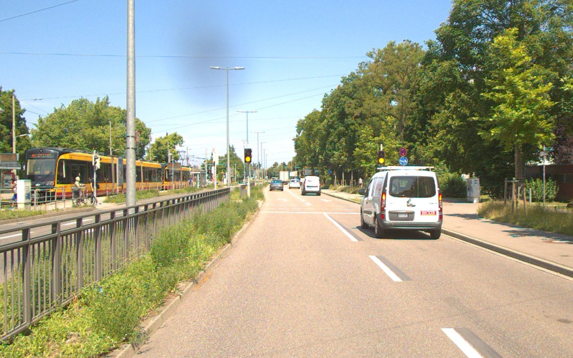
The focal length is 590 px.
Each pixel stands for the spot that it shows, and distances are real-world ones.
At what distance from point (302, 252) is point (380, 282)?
143 inches

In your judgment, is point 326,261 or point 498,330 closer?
point 498,330

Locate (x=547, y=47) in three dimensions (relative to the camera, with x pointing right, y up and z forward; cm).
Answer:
(1519, 732, 3397)

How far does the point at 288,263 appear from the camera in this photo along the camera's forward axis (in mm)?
10864

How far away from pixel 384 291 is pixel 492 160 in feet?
96.5

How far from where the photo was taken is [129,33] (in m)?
10.8

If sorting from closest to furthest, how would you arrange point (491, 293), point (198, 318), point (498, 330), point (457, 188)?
point (498, 330) < point (198, 318) < point (491, 293) < point (457, 188)

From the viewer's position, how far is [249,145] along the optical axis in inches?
1305

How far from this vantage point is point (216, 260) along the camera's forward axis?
10.6m

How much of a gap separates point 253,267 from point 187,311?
3.54 m

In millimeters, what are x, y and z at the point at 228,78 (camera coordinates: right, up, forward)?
(-3929, 6531, 40876)

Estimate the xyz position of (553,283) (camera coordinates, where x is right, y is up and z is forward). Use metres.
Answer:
(3.99, -1.49, 8.72)

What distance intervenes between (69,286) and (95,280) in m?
0.89

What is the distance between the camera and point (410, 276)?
9375 millimetres

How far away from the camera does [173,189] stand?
218ft

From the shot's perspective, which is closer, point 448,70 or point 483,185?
point 448,70

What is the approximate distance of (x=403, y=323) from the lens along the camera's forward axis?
633 cm

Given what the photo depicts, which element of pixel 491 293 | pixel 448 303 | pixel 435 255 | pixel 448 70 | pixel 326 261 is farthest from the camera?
pixel 448 70

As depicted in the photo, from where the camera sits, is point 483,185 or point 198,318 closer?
point 198,318

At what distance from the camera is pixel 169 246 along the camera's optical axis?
864cm

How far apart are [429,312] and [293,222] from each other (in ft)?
47.6

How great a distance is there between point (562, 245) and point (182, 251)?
8194 millimetres

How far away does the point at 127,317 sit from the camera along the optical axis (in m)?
5.20
